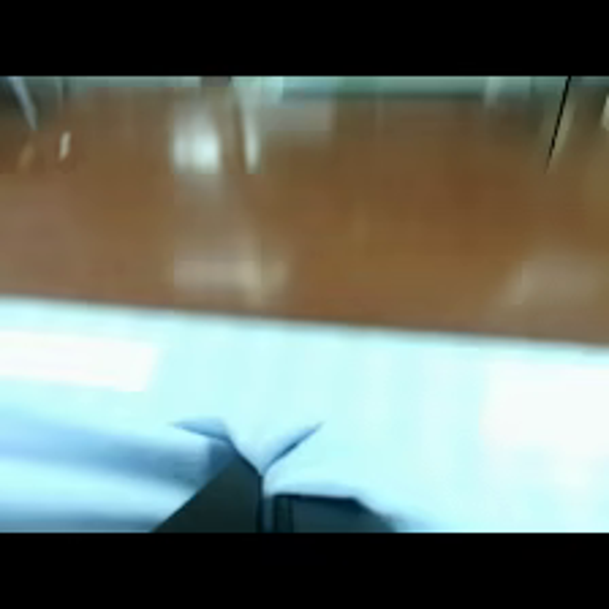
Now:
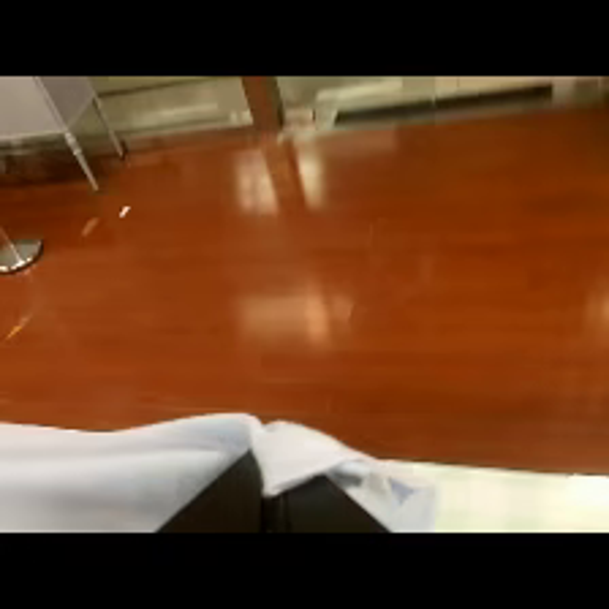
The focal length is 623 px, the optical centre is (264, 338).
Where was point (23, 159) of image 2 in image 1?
out of view
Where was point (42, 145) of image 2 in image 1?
out of view
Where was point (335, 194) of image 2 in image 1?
[276, 149]
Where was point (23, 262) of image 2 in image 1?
out of view
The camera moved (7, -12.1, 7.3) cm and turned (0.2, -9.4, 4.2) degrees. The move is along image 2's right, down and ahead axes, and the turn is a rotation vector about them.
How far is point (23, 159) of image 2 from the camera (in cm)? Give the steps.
Match in image 1: out of view, so can't triangulate
Depth by eye ≈ 167.8 cm
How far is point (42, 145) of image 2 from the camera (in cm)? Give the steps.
Match in image 1: out of view, so can't triangulate
Depth by eye ≈ 164.5 cm
